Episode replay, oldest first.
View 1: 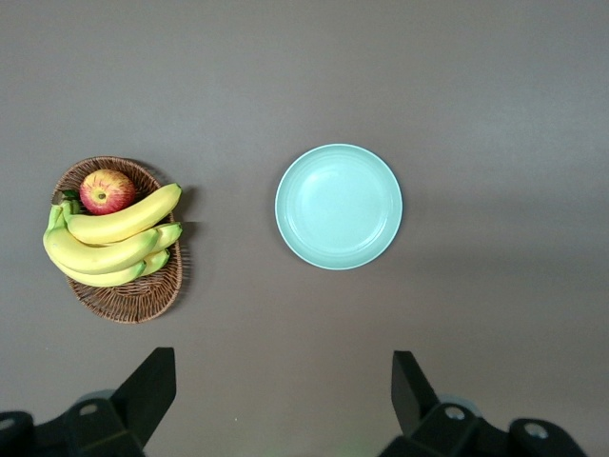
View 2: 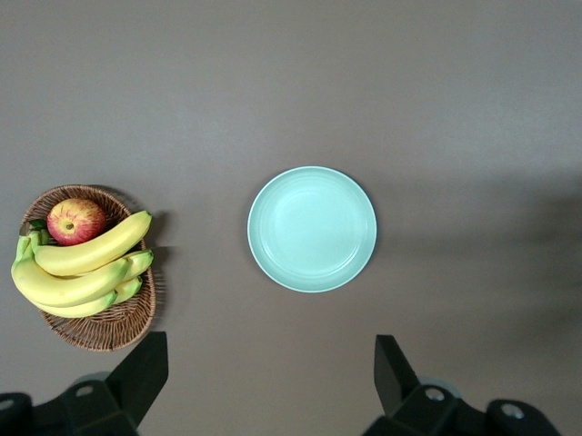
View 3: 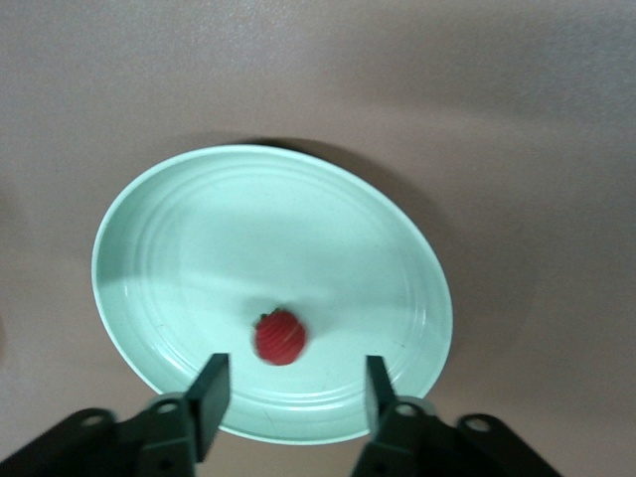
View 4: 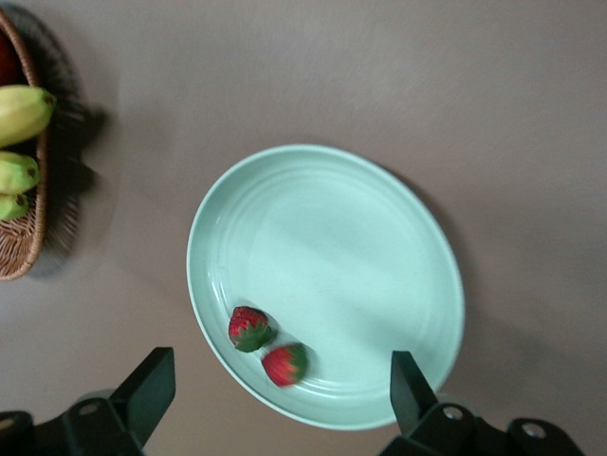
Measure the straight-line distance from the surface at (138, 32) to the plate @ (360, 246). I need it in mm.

About 238 mm apart.

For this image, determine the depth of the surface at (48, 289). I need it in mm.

That's 412 mm.

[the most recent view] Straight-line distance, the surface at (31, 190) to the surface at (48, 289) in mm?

Just about 135 mm.

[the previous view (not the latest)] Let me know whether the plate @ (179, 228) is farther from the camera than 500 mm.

Nope.

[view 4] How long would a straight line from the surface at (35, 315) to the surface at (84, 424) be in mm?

They're about 434 mm apart.

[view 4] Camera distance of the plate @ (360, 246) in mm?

That's 243 mm.

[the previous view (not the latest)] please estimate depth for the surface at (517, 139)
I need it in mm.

Approximately 175 mm.

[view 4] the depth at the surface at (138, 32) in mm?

It's about 284 mm away.

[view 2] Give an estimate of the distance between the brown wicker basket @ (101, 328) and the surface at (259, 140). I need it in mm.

Estimated: 418 mm.

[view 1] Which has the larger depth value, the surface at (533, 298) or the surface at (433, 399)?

Farther: the surface at (533, 298)

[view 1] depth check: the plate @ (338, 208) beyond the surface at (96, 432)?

Yep.

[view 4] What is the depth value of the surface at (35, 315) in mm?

437 mm, roughly.

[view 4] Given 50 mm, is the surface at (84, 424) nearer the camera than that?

Nope.

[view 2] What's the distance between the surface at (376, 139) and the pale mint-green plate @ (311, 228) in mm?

171 mm or so.

